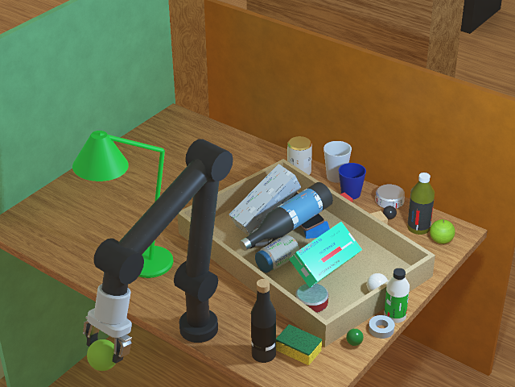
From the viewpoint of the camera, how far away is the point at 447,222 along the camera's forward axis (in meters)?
2.743

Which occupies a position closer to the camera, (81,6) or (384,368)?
(81,6)

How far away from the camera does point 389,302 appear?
2487 millimetres

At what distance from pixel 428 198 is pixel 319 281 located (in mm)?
387

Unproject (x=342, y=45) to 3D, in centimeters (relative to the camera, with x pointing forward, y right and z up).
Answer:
(308.7, 26.5, 46.1)

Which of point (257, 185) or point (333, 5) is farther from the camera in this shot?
point (333, 5)

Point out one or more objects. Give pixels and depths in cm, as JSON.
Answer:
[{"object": "bottle", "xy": [263, 325], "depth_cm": 233.5}]

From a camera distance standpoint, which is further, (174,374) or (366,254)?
(174,374)

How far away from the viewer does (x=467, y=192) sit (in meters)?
3.069

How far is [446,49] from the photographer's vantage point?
3829mm

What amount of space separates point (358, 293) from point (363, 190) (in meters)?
0.464

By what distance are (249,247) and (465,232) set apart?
634mm

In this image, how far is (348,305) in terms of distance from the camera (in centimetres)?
256.5

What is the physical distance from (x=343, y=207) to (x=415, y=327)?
872 millimetres

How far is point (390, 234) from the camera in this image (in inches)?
106.46

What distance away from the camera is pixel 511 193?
116.79 inches

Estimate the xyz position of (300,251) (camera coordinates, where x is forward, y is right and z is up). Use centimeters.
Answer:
(253.6, 11.0, -14.7)

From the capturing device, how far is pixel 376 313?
254.3cm
